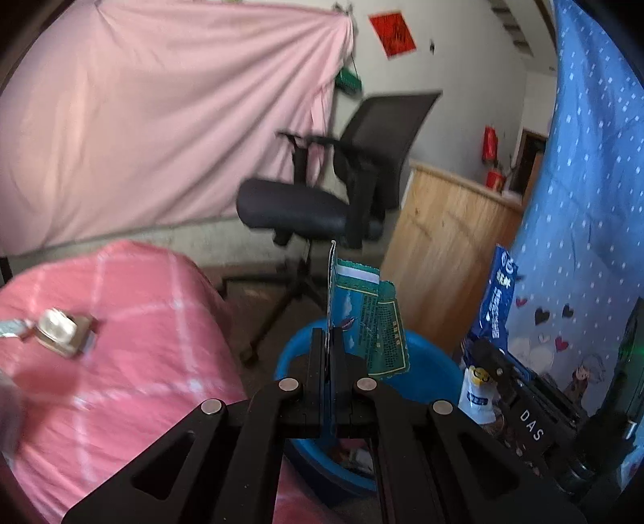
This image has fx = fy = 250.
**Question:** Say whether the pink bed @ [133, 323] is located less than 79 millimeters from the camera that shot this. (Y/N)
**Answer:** N

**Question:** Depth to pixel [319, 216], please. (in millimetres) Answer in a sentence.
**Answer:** From the lens, pixel [319, 216] is about 640 millimeters away.

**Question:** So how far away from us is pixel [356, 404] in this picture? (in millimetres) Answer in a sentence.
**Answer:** From the lens, pixel [356, 404] is about 73 millimeters away.

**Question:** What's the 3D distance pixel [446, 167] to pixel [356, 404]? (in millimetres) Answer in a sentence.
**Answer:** The estimated distance from pixel [356, 404] to pixel [446, 167] is 2235 millimeters.

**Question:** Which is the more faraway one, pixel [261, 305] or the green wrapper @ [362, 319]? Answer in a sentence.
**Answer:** Of pixel [261, 305] and the green wrapper @ [362, 319], the one farther from the camera is pixel [261, 305].

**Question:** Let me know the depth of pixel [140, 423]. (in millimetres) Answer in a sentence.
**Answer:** The picture puts pixel [140, 423] at a depth of 114 millimeters.

